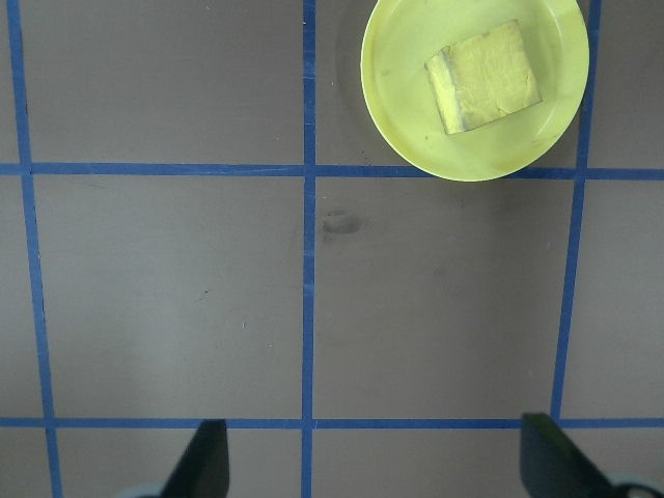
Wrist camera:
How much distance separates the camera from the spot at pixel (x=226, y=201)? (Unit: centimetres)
41.6 cm
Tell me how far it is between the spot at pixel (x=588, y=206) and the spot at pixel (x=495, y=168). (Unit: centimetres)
9.7 cm
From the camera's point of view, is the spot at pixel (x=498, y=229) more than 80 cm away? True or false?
false
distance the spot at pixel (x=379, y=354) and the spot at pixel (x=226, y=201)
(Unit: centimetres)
19.6 cm
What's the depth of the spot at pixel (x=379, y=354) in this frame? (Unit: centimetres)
44.5 cm
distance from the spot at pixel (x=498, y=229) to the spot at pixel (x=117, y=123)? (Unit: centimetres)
34.0 cm
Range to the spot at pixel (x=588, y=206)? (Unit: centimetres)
42.3 cm
